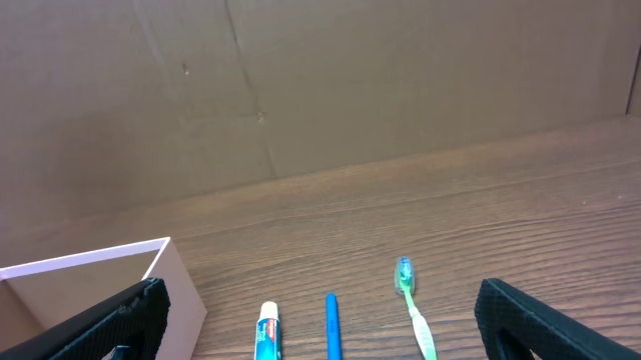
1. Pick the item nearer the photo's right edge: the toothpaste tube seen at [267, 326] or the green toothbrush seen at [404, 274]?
the green toothbrush
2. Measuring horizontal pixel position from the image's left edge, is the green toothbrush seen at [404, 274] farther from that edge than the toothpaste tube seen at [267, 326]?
yes
